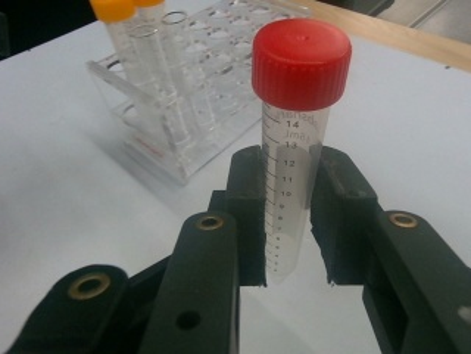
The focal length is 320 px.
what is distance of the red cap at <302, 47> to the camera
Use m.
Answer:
Approximately 0.056 m.
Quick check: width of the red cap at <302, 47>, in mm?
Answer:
roughly 17 mm
